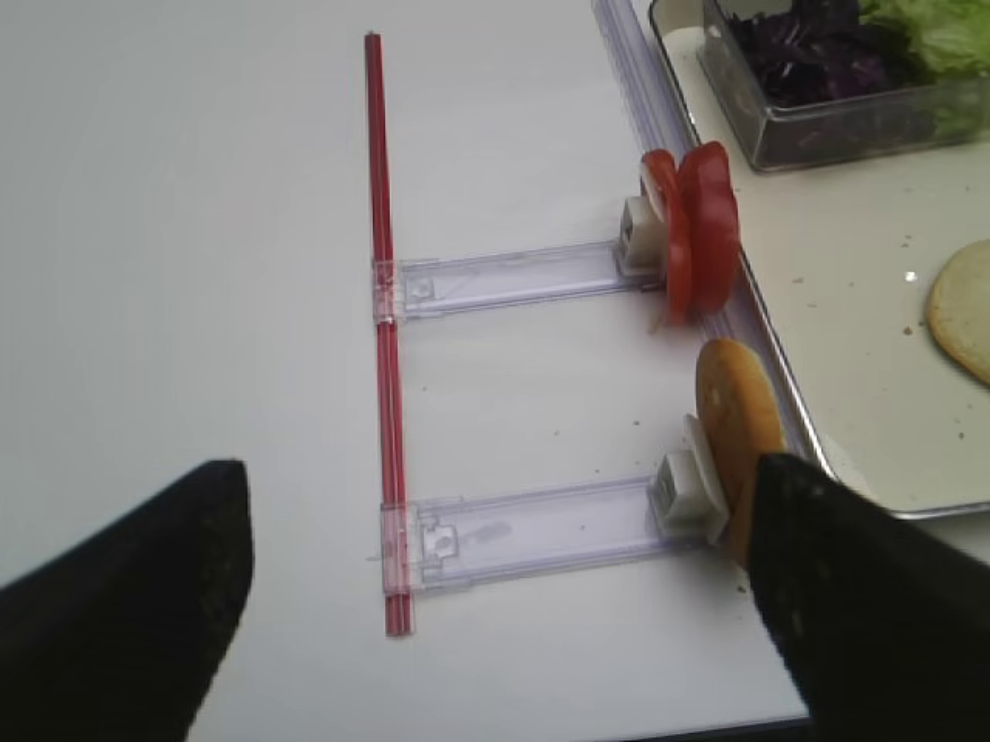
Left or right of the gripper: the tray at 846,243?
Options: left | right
right
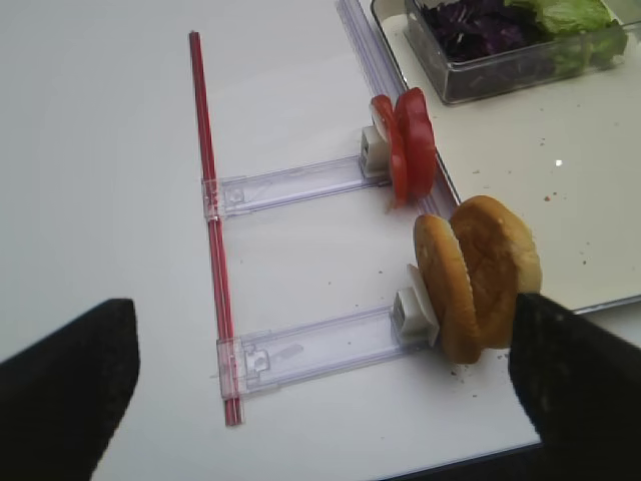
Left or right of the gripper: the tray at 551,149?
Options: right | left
right
